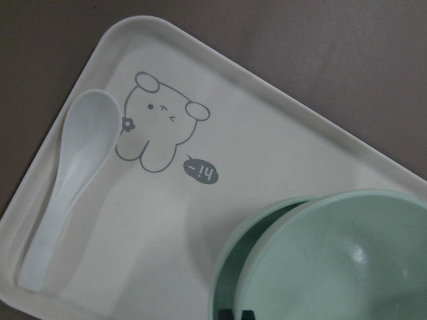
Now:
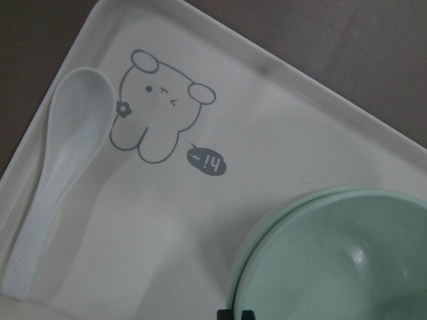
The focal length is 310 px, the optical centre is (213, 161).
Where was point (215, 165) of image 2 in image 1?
[208, 175]
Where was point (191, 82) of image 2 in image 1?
[188, 101]
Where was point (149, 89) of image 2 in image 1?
[151, 107]
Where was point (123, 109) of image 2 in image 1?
[128, 124]
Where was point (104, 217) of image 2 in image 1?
[109, 219]
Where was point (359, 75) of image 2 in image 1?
[338, 95]
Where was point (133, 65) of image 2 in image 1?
[137, 86]
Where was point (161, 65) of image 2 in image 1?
[161, 86]
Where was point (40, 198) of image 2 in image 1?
[54, 202]
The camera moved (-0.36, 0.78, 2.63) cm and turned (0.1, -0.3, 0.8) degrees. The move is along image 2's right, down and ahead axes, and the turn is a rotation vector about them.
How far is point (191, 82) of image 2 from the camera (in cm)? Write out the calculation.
Match in image 1: (188, 101)
Lens distortion: small
Without the rotation = (188, 101) rotated by (-0.1, 0.3, -0.8) degrees = (189, 102)
Shift in y = 102 - 82 = 20 px
Pixels from centre = 102 - 161 = -59 px
Depth = (focal length * move down - pixels from centre * move ahead) / shift = (310 * 0.78 - (-59) * 2.63) / 20 = (241.8 - (-155.17)) / 20 = 396.97 / 20 = 19.8 cm
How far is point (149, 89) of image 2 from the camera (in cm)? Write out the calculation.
Match in image 1: (151, 107)
Lens distortion: small
Without the rotation = (151, 107) rotated by (-0.1, 0.3, -0.8) degrees = (152, 108)
Shift in y = 108 - 89 = 19 px
Pixels from centre = 108 - 161 = -53 px
Depth = (focal length * move down - pixels from centre * move ahead) / shift = (310 * 0.78 - (-53) * 2.63) / 19 = (241.8 - (-139.39)) / 19 = 381.19 / 19 = 20.1 cm
